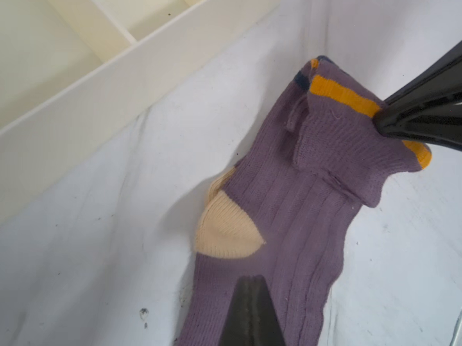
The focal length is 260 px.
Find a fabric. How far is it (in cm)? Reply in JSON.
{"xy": [319, 163], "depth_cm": 17.0}
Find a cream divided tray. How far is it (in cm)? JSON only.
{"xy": [48, 19], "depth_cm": 15.8}
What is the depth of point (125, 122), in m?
0.155
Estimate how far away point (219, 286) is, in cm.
15.2
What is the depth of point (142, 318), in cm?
14.1
